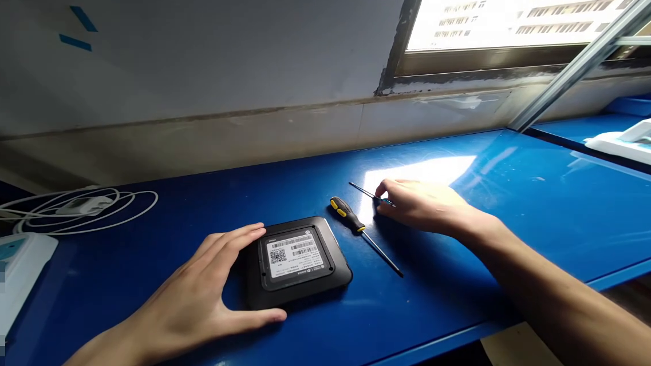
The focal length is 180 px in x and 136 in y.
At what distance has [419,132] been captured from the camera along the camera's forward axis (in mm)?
494

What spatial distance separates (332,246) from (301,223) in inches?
2.21

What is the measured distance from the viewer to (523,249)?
6.69 inches

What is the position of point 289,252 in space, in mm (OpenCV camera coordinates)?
(-42, 108, 211)

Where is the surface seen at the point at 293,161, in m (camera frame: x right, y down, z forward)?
(-0.072, -0.064, 0.399)

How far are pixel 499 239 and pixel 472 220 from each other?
0.026 meters

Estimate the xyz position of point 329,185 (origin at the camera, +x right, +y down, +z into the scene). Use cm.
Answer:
(0.7, 0.7, 33.1)

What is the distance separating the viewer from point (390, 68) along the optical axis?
1.148 ft

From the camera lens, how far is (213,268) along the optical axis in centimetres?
16.5

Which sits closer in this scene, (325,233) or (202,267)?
(202,267)

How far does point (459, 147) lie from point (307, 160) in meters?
0.369

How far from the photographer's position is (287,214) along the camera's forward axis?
28.1 cm

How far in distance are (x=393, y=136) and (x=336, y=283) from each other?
44.6 centimetres

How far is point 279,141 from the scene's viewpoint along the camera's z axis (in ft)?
1.213

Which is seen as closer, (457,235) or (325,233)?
(457,235)

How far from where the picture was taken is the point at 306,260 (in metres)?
0.205

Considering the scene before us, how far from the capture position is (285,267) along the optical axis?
198 mm

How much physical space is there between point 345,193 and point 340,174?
6.6 centimetres

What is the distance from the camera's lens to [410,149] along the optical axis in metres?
0.440

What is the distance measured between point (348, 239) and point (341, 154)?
0.266 meters
